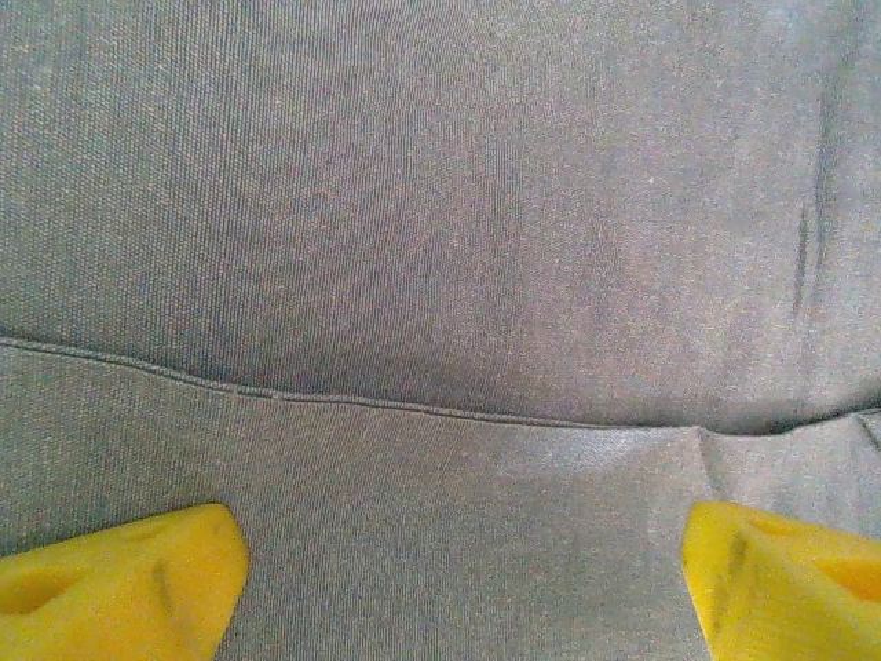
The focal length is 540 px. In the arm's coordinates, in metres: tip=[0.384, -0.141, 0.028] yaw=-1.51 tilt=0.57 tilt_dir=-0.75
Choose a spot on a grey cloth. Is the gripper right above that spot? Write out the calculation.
Grey cloth: pixel (410, 533)
Spot straight below the gripper: (426, 509)
Gap right in the image ≈ -0.003 m
Gap up in the image ≈ -0.005 m
Image right, in the arm's axes = (cos(yaw), sin(yaw)) = (cos(-1.51), sin(-1.51)) = (0.061, -0.998)
Image up, in the arm's axes = (-sin(yaw), cos(yaw)) = (0.998, 0.061)
Move = gap right · image right + gap up · image up = -0.003 · (0.061, -0.998) + (-0.005) · (0.998, 0.061) = (-0.005, 0.003) m
Target = tip + move = (0.384, -0.141) + (-0.005, 0.003) = (0.379, -0.138) m
Length of the move = √((-0.005)² + 0.003²) = 0.006 m
Lined up (within 0.02 m)? 0.006 < 0.02, so yes
